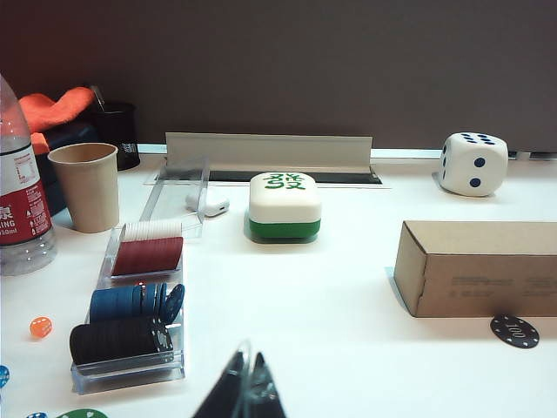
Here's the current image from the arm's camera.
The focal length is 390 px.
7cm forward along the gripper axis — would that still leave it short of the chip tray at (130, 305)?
yes

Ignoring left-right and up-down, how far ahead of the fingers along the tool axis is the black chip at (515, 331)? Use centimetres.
around 18.8cm

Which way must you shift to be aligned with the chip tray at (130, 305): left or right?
left

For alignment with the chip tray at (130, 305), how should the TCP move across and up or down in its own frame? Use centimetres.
left by 11.2cm; down by 13.4cm

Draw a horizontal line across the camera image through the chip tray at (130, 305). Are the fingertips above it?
no

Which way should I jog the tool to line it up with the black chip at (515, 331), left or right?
right

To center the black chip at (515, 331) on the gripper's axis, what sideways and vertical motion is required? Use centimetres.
right by 20.7cm; down by 17.9cm

